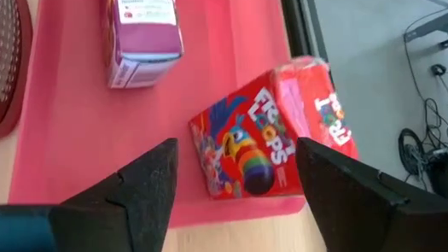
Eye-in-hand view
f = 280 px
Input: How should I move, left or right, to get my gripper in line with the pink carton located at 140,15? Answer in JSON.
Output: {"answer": "left"}
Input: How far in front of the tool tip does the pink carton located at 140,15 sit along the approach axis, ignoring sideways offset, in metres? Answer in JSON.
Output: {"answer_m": 0.084}
